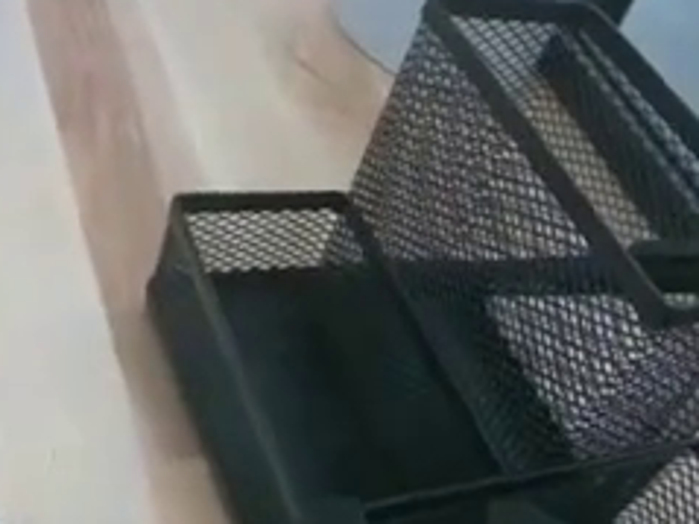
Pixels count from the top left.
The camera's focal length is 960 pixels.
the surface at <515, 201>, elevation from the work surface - 8 cm.
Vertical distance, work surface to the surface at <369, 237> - 4 cm.
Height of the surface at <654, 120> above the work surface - 9 cm.
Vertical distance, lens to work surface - 20 cm.
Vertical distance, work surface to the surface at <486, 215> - 7 cm.
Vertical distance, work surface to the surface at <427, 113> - 8 cm.
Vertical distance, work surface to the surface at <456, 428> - 3 cm.
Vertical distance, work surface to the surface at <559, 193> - 10 cm.
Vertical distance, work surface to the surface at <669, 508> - 3 cm.
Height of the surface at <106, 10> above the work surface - 0 cm.
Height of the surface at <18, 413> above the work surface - 0 cm.
